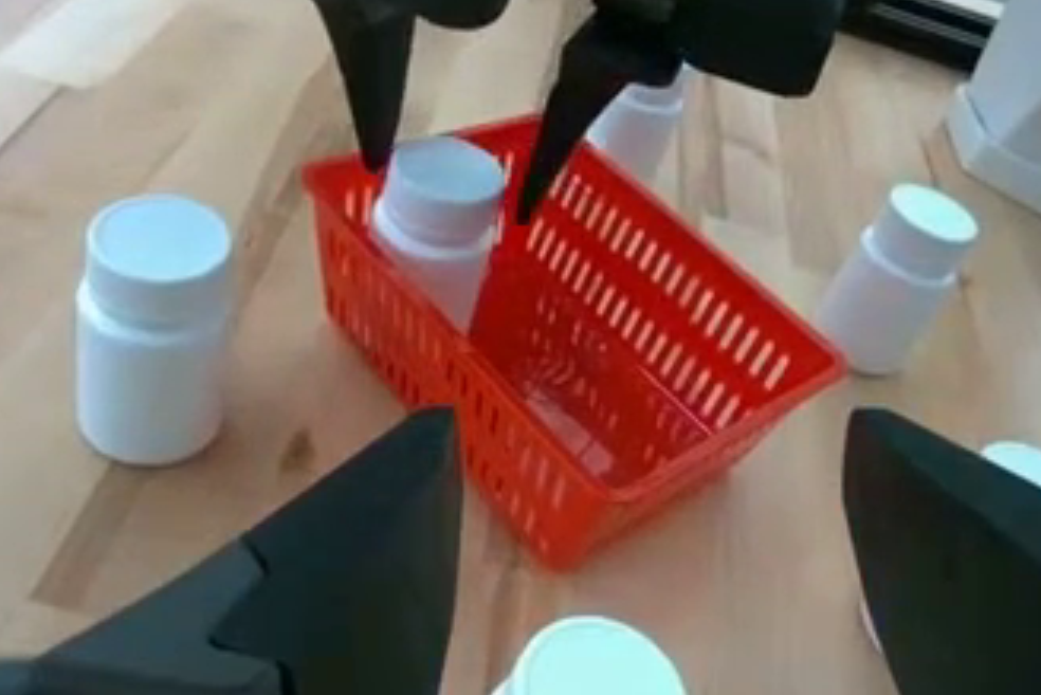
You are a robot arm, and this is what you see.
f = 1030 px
[request] If the cap at pixel (157, 242) were knocked straight sideways toward the farther of the photo's left and right edges, which edge would it head for, right or left?
A) left
B) right
[reply] B
[request] Sliding the camera sideways to centre the cap at pixel (157, 242), which way should it move, left or right?
A) right
B) left
[reply] B
